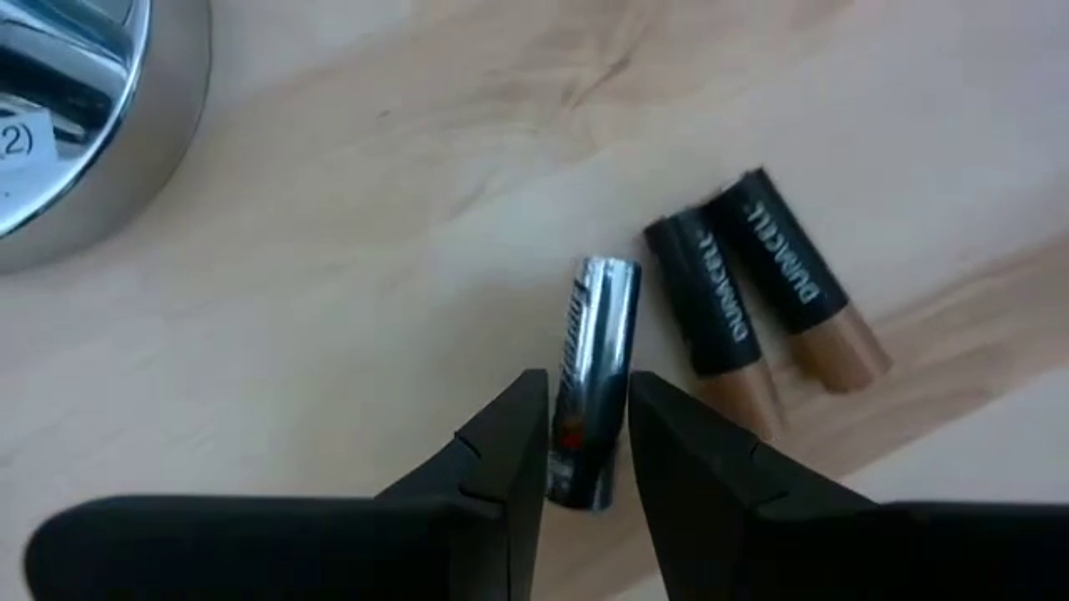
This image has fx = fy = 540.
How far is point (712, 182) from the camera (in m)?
0.120
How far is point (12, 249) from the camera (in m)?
0.101
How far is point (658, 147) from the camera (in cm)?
11.9
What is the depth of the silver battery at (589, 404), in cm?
10.7
